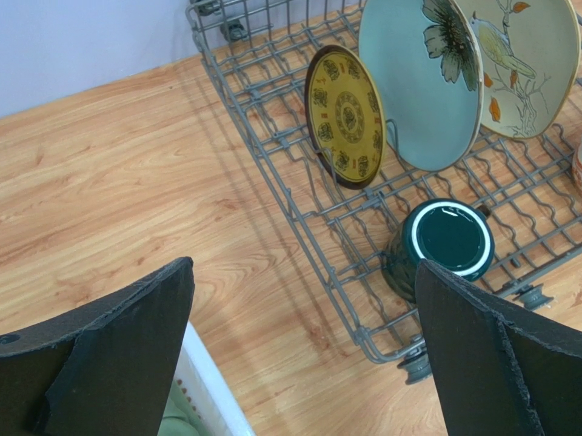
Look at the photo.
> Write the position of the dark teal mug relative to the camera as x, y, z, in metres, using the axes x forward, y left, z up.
(0.346, -0.118, -0.021)
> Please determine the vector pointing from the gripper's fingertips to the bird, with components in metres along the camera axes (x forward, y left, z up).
(0.262, -0.225, 0.183)
